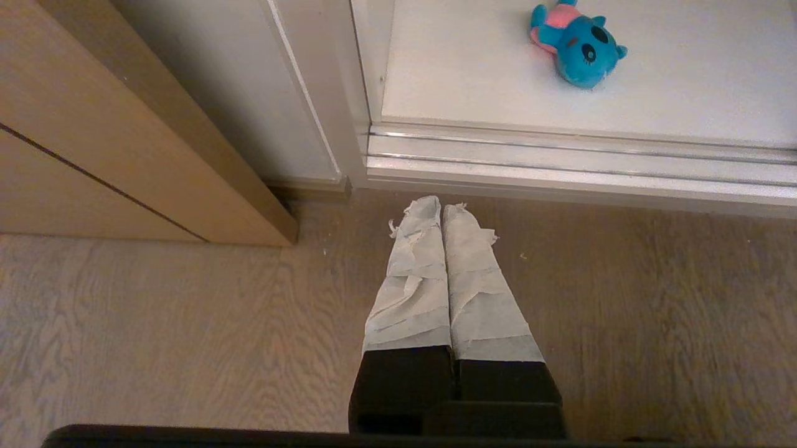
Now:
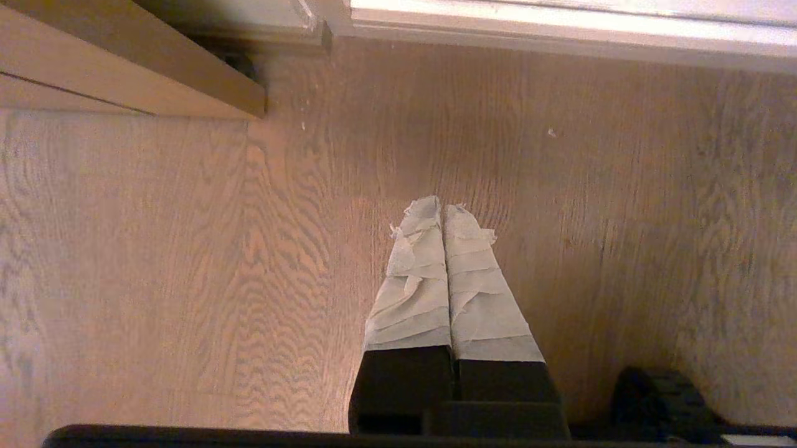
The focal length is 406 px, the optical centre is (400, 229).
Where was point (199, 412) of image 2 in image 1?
out of view
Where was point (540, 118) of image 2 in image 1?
[512, 245]
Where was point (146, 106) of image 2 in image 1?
[208, 232]
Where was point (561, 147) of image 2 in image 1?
[533, 267]
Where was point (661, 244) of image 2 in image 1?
[632, 349]
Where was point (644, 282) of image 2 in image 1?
[625, 385]
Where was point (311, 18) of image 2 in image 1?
[338, 174]
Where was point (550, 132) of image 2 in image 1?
[522, 255]
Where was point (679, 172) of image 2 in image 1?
[632, 286]
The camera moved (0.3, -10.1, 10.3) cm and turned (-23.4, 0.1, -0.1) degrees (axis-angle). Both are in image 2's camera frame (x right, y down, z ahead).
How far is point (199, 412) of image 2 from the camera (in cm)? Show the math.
In image 1: out of view, so can't triangulate
Depth by eye: about 62.6 cm
